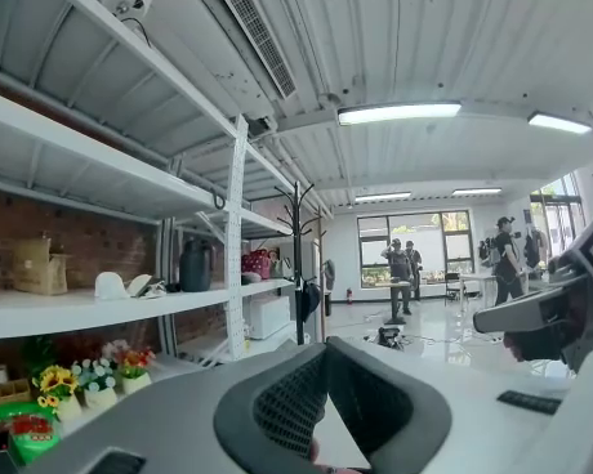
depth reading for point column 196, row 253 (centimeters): 79
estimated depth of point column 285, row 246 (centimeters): 278
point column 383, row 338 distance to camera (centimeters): 215
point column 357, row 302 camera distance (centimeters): 491
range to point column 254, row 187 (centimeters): 177
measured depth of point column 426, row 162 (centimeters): 298
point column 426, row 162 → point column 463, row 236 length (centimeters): 318
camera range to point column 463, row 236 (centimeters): 445
